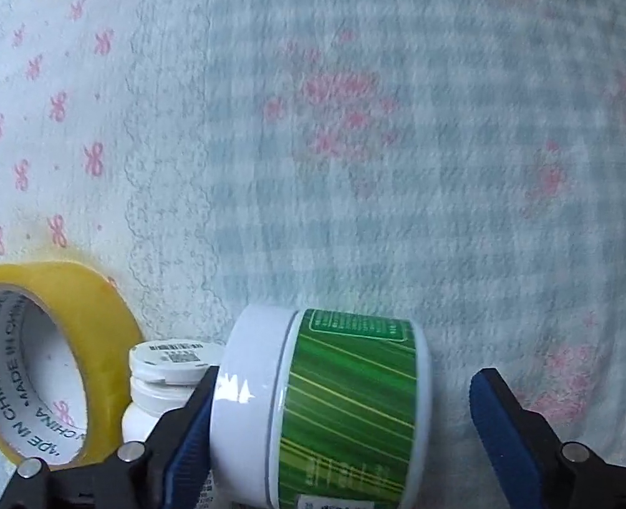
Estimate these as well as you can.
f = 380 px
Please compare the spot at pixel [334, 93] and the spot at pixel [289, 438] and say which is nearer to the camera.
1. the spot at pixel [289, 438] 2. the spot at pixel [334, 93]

1. the spot at pixel [289, 438]

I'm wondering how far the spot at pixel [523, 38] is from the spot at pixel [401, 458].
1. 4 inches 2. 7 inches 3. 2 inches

2. 7 inches

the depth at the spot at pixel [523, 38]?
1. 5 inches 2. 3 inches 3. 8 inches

1. 5 inches

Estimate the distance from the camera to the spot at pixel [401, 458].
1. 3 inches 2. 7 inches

1. 3 inches

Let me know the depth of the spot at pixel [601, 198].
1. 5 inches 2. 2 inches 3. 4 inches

1. 5 inches

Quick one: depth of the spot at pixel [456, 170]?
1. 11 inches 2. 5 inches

2. 5 inches

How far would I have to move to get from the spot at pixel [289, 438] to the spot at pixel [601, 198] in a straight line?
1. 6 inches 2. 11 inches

1. 6 inches

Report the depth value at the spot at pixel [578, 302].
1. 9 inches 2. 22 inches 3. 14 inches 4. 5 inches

4. 5 inches

